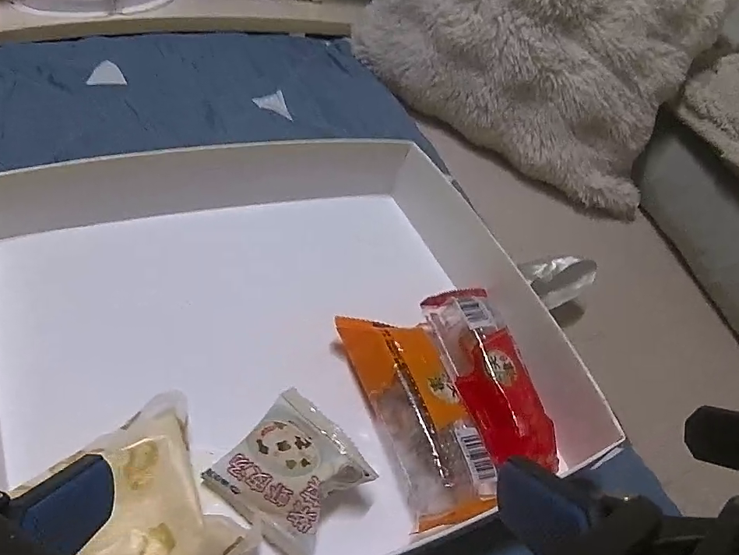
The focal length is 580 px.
Question: Toward the red packet at [486, 366], how far does the orange snack packet at [447, 475] need to go in each camera direction: left/right, up/down, forward/back?
1. right 3.1 cm; down 5.1 cm; forward 4.0 cm 2. right 3.1 cm; up 5.1 cm; forward 4.0 cm 3. left 3.1 cm; down 5.1 cm; forward 4.0 cm 4. left 3.1 cm; up 5.1 cm; forward 4.0 cm
Answer: 2

Question: If the robot picked up the white tray at [114, 281], which horizontal direction would it need to carry it to reach the red packet at [486, 366]?
1. right 2. left
Answer: 1

Question: Is the orange snack packet at [447, 475] small enough across to fit between gripper fingers set to 2 cm?
1. Yes 2. No
Answer: 2

